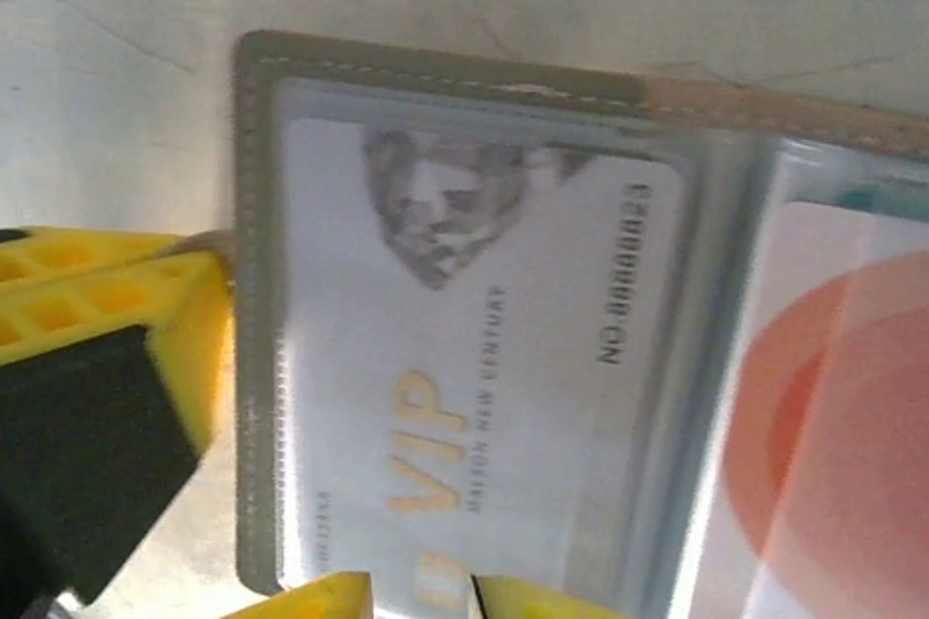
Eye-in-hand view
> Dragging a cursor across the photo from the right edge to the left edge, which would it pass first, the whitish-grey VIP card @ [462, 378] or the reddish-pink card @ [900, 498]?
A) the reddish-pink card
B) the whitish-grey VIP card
A
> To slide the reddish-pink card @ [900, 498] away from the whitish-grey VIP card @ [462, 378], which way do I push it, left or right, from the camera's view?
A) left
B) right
B
